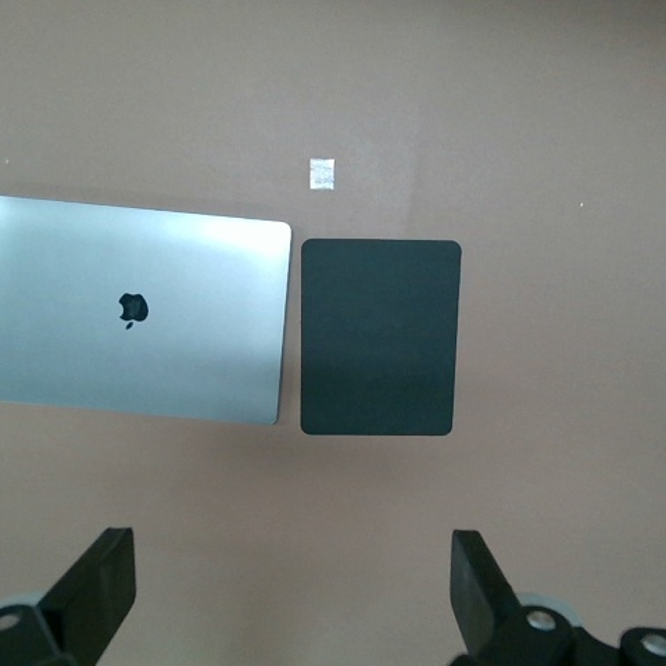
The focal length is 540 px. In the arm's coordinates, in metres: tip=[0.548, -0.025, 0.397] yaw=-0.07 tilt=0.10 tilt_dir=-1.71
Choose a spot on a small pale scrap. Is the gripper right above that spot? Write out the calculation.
Small pale scrap: at (321, 167)
Going straight down, the gripper lands at: (320, 328)
Error right in the picture ≈ 0.004 m
Error up in the picture ≈ 0.163 m
Picture right, in the arm's axes = (cos(yaw), sin(yaw)) = (cos(-0.07), sin(-0.07)) = (0.998, -0.070)
Picture up, in the arm's axes = (-sin(yaw), cos(yaw)) = (0.070, 0.998)
Move = error right × picture right + error up × picture up = 0.004 × (0.998, -0.070) + 0.163 × (0.070, 0.998) = (0.015, 0.162) m
Goal = tip + move = (0.548, -0.025) + (0.015, 0.162) = (0.563, 0.137) m
Length of the move = √(0.015² + 0.162²) = 0.163 m
Lined up (within 0.02 m)? 0.163 ≥ 0.02, so no
